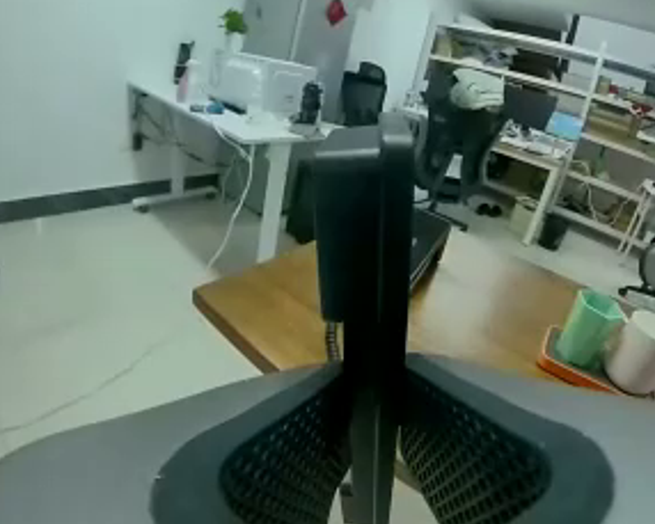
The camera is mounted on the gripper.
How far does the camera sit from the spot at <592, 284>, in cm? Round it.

206 centimeters

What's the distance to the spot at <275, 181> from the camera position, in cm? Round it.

139 centimeters

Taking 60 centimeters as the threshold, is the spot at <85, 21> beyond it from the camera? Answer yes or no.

Yes

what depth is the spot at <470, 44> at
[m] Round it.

3.32 meters

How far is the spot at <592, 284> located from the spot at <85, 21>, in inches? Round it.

133 inches

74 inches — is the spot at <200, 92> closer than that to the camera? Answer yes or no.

Yes

